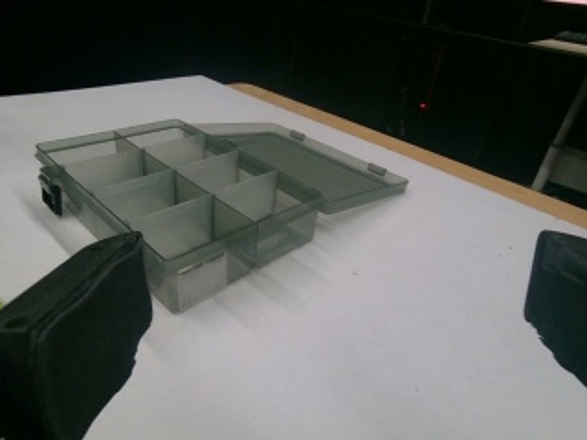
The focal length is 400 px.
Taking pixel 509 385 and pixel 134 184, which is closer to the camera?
pixel 509 385

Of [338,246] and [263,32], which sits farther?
[263,32]

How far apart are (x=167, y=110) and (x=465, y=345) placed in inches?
18.56

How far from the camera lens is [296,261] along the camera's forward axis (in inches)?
11.49

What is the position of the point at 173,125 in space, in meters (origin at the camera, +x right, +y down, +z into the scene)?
(-0.119, -0.093, 0.397)

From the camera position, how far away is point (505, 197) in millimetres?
442

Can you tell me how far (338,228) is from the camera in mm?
334

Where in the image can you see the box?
[178, 197]

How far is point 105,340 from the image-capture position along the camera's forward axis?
0.211 ft

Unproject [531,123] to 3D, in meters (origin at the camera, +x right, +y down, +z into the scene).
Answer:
(1.040, -0.422, 1.712)

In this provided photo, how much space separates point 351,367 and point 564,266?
0.515ft

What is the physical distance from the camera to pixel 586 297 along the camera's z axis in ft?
0.241

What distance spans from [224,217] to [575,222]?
364mm

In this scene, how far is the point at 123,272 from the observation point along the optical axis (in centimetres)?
7.0

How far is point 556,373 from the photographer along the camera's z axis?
0.740 feet

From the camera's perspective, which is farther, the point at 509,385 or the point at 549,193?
the point at 549,193

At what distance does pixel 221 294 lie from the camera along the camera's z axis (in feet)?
0.838

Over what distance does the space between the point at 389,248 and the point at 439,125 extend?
1.784m
